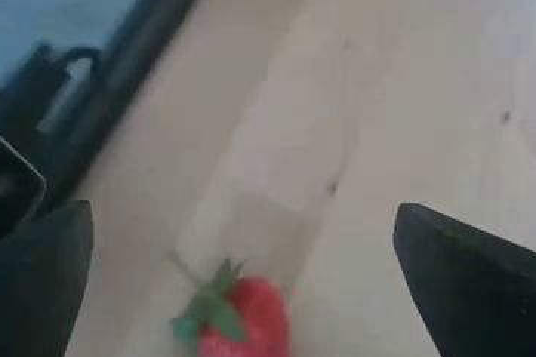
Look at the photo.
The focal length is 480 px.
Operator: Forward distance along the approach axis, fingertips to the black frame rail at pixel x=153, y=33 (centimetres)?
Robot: roughly 14.5 centimeters
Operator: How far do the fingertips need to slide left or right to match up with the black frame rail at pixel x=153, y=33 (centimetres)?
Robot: left 3.2 centimeters
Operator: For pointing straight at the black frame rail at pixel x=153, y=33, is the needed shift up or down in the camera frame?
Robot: up
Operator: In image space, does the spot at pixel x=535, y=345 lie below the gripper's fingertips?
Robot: yes
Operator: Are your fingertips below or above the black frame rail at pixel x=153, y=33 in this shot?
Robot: below
